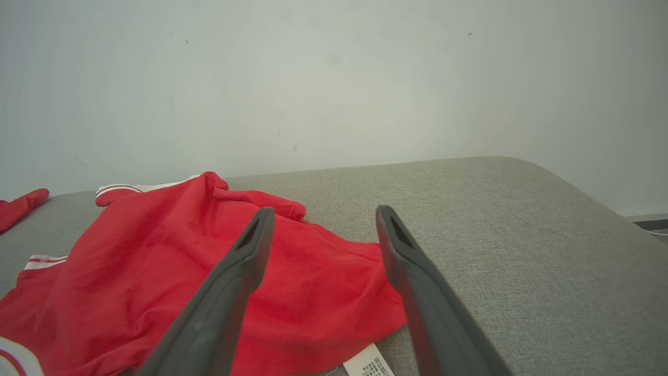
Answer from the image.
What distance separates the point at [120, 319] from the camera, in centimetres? About 20.0cm
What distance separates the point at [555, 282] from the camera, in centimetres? About 21.1cm
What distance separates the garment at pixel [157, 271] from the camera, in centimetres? About 25.6cm
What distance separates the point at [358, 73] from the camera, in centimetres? About 52.8cm
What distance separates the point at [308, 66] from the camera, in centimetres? About 52.5cm
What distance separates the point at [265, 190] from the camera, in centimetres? About 39.7cm
